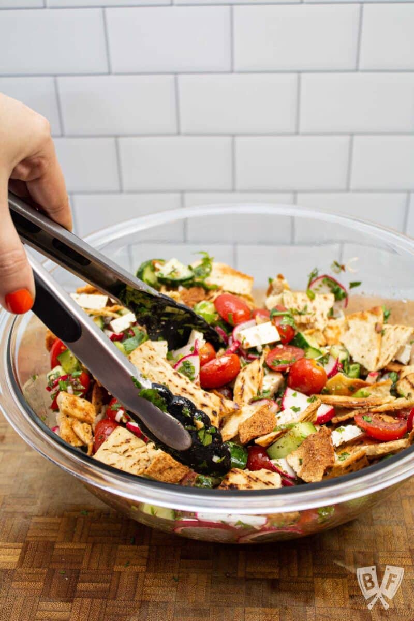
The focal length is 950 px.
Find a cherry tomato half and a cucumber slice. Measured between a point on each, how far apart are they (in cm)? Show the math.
Cherry tomato half: at (382, 426), depth: about 55.7 cm
Cucumber slice: at (290, 440), depth: about 55.5 cm
Offset in the image plane: about 5.4 cm
Depth offset = 55.7 - 55.5 = 0.2 cm
Total distance = sqrt(offset in the image plane^2 + depth offset^2) = sqrt(5.4^2 + 0.2^2) = 5.4 cm
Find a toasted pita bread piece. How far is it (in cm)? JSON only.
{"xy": [179, 382], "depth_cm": 56.9}
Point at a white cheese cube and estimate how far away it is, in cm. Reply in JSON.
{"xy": [259, 335], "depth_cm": 63.2}
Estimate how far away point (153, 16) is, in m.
0.782
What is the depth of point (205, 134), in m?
0.841
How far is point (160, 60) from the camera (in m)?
0.802
